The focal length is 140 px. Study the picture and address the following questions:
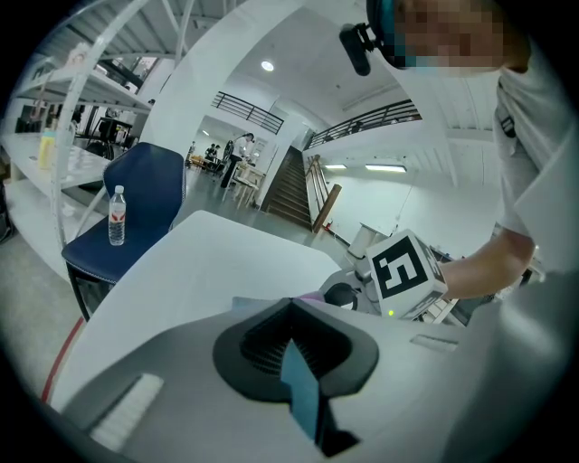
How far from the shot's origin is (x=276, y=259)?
0.390 meters

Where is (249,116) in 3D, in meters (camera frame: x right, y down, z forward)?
(-1.561, -4.393, 4.199)

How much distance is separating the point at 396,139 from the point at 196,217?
317.0 cm

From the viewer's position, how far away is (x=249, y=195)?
237.0 cm

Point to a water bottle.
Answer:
[116,218]

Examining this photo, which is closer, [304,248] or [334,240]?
[304,248]

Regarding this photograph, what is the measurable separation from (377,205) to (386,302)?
11.504 feet

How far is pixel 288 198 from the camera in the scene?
3.238 meters

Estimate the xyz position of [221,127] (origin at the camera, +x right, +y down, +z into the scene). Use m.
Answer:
(-2.561, -3.838, 4.052)

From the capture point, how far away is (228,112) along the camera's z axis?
12.733 ft

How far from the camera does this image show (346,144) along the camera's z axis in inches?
118.94

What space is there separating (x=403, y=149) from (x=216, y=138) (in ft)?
18.910

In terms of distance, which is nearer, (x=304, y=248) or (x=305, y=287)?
(x=305, y=287)

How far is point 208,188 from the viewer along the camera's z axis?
2426 millimetres

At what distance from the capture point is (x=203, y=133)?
390.7cm

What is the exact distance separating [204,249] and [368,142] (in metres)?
3.476

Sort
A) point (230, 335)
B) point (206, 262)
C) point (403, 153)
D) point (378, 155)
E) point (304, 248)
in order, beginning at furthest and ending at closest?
point (378, 155), point (403, 153), point (304, 248), point (206, 262), point (230, 335)

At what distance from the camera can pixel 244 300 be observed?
198 mm

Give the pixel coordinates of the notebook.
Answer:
[303,388]
